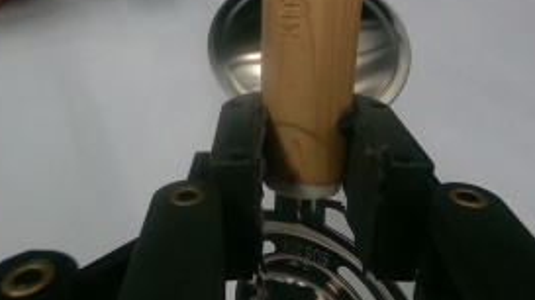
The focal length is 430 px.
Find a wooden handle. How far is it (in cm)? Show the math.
Position in the image: (314, 24)
Opposite edges: (261, 35), (357, 37)
Span in pixels = √((357 − 261)² + (37 − 35)²) = 96 px
Real span ≈ 2.2 cm
Distance from the camera = focal length × real span / span in pixels = 430 × 2.2 / 96 = 9.9 cm
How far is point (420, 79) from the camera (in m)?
0.303
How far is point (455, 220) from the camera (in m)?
0.066
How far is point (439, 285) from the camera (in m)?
0.066
